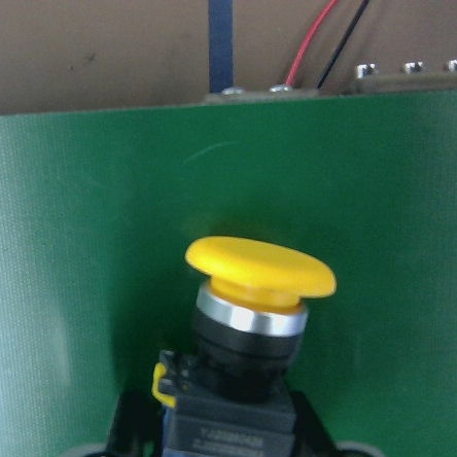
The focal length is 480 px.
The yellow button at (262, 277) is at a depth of 12.1 cm.
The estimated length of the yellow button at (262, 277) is 4.1 cm.
